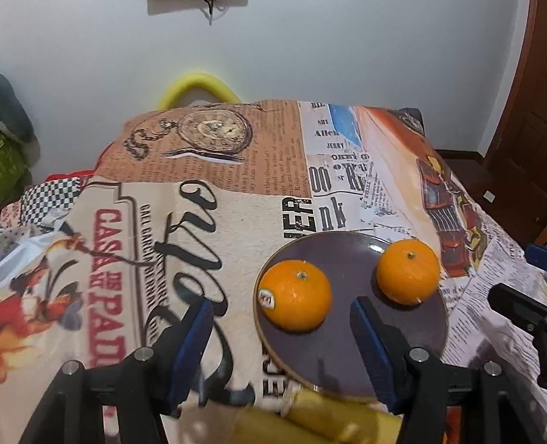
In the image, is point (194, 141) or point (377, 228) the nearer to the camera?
point (377, 228)

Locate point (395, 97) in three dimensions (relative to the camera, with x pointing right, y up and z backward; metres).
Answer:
(0.670, 0.702, -1.275)

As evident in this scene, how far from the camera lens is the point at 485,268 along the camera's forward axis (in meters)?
0.27

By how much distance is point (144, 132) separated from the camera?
39.3cm

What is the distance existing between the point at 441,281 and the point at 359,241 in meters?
0.11

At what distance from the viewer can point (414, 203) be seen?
14.46 inches

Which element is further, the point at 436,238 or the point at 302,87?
the point at 302,87

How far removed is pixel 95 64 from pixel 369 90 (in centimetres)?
132.9

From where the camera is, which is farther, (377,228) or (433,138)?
(433,138)

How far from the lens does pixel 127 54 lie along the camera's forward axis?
84.7 centimetres

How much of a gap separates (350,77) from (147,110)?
976 mm

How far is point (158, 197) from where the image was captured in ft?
1.08

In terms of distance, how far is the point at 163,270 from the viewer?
9.94 inches

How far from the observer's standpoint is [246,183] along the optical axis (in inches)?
14.62

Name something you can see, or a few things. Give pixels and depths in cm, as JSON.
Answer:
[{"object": "dark purple plate", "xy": [422, 326], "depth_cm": 22.1}, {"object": "stickered orange", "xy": [296, 295], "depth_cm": 20.2}]

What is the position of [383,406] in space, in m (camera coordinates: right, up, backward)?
(0.092, -0.155, -0.173)

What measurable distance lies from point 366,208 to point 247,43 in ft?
3.26

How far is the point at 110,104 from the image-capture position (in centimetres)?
97.2
